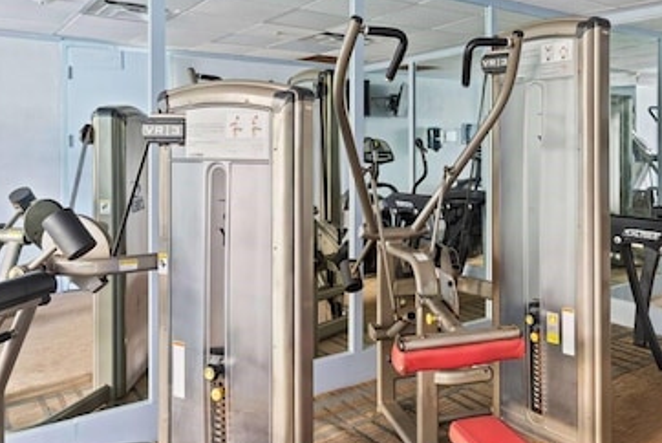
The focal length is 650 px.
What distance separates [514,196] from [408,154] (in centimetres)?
431

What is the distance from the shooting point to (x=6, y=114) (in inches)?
252

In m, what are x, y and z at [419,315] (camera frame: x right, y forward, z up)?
(0.42, 2.98, -0.44)

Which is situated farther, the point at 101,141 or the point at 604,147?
the point at 101,141

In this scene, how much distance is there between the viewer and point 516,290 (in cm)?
328

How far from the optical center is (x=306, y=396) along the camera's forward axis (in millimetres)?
2386

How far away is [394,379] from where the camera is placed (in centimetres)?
366

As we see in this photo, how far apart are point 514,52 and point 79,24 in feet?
14.1

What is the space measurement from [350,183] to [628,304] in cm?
265

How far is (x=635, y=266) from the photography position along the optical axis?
4.19m

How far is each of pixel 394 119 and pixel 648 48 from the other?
2867 mm

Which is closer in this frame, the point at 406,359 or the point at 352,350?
the point at 406,359

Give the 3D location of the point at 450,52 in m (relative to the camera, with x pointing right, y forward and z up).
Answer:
(1.27, 6.67, 1.77)

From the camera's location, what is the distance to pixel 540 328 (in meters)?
3.14

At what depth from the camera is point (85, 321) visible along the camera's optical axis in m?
5.66

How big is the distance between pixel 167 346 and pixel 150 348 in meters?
1.40

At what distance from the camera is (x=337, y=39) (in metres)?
6.20

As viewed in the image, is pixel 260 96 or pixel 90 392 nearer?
pixel 260 96

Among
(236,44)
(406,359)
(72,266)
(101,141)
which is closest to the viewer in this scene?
(72,266)

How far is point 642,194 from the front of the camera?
593cm

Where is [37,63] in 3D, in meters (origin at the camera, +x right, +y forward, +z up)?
(-2.71, 6.47, 1.48)

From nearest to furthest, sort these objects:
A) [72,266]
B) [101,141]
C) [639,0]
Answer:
[72,266] → [101,141] → [639,0]

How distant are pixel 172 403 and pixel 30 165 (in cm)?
459
